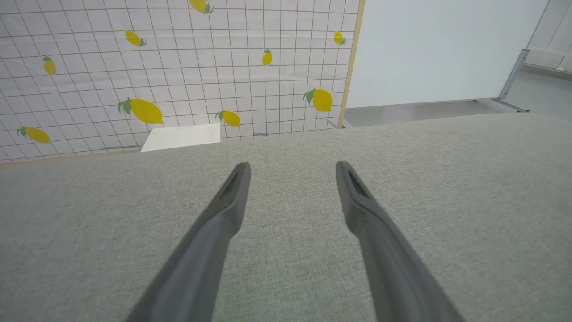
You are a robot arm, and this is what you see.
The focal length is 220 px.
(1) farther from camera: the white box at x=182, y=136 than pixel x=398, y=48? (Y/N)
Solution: N.
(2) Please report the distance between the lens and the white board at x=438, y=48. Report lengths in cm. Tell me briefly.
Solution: I'd say 101.9 cm.
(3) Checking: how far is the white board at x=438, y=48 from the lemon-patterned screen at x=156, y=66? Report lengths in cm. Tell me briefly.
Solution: About 120.6 cm.
